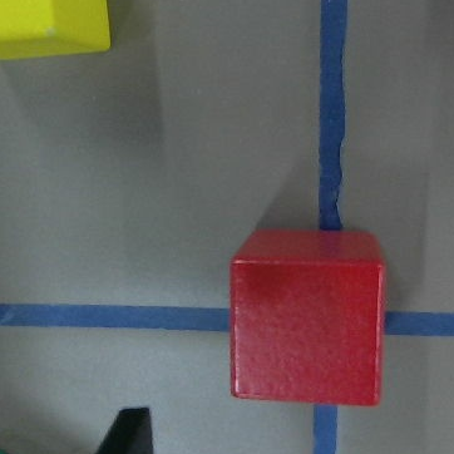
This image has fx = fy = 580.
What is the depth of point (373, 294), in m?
0.184
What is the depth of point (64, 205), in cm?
24.0
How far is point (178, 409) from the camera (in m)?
0.249
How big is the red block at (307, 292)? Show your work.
Physical span ≈ 6.1 cm
Edges: (304, 400), (309, 231)
Apparent span = √((309 - 304)² + (400 - 231)²) = 169 px
